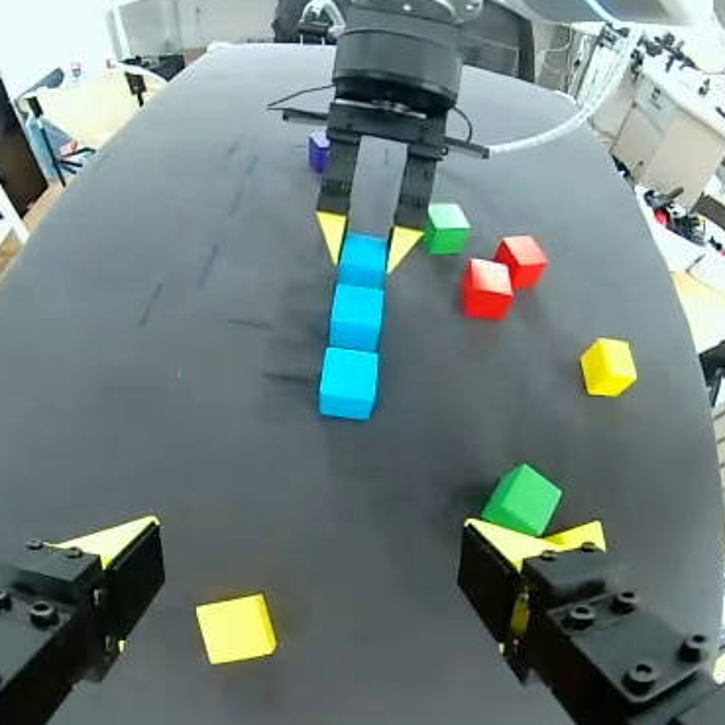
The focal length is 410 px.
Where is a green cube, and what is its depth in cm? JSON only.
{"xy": [445, 219], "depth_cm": 29.2}
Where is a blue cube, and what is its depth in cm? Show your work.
Location: (350, 374)
Endpoints: (344, 418), (352, 350)
Span in the image = √((352 - 344)² + (418 - 350)²) = 68 px
Physical span ≈ 3.9 cm
Depth = focal length × physical span / span in the image = 410 × 3.9 / 68 = 23.5 cm
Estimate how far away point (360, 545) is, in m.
0.212
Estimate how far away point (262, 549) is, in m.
0.211
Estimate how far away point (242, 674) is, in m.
0.176
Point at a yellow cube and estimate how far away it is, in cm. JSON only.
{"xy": [236, 629], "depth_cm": 16.4}
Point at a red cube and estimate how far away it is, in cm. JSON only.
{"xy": [490, 295], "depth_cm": 26.2}
